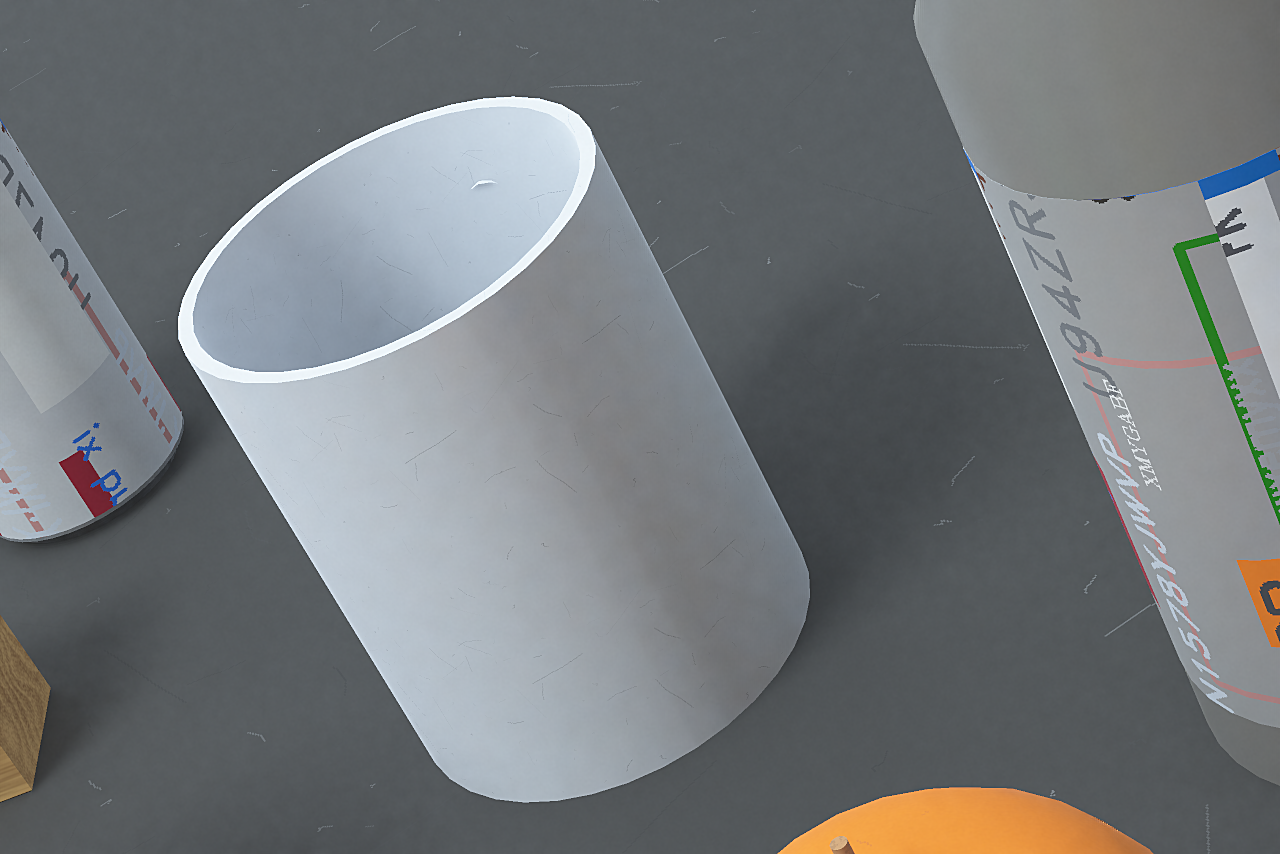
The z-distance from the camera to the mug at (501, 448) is 21.2 inches.
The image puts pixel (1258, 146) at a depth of 17.0 inches.
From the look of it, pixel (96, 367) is 28.3 inches from the camera.
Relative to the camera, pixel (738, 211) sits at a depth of 28.7 inches.
